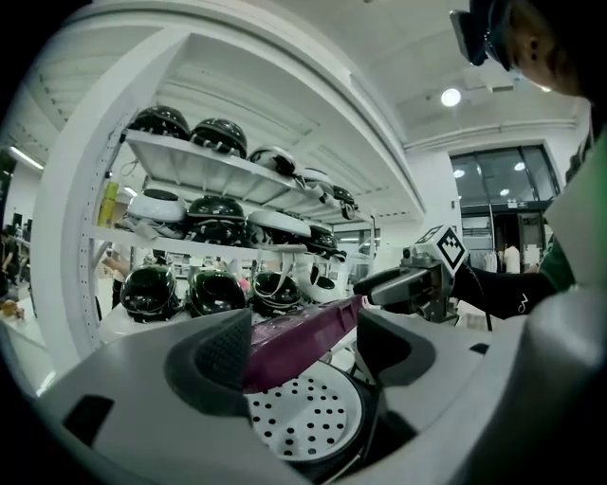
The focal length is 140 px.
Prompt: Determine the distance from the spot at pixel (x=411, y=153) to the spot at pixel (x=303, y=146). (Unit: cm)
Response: approx. 453cm

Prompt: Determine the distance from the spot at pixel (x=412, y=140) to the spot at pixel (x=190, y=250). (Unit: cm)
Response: approx. 586cm

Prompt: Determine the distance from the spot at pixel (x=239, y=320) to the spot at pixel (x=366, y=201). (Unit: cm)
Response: approx. 354cm

